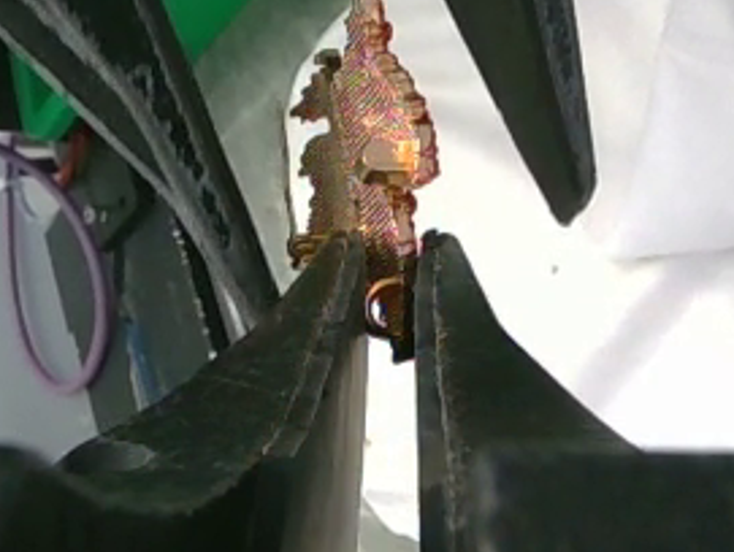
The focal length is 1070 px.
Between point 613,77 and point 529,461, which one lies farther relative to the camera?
point 613,77

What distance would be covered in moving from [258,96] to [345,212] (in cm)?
33.7

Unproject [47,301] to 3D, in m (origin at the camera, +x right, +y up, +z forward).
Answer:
(-0.184, -0.013, 0.636)

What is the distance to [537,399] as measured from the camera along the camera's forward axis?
0.088 metres

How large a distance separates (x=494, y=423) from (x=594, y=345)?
244 mm

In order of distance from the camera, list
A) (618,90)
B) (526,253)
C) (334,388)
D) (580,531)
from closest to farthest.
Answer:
1. (580,531)
2. (334,388)
3. (618,90)
4. (526,253)

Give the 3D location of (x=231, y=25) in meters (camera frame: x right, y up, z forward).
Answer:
(-0.062, 0.115, 0.484)

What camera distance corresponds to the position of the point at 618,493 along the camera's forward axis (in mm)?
33

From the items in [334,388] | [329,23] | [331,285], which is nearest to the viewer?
[334,388]

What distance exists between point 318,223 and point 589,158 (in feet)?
0.138

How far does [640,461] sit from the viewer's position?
3.3 cm

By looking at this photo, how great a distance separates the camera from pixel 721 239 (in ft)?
0.897

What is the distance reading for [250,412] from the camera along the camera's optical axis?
0.285 feet

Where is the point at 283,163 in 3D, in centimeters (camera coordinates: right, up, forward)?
(-3.6, 4.9, 45.9)

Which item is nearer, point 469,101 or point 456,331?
point 456,331

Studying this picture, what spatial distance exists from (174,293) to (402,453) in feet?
1.507

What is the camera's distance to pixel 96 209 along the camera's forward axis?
1.877 ft

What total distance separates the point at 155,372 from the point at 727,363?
0.319 meters

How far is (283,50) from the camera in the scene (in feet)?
1.496

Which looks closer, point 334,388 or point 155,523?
point 155,523

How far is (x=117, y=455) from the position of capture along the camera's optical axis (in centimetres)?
7.7

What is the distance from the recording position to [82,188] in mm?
584

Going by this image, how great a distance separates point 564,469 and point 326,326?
0.246 ft
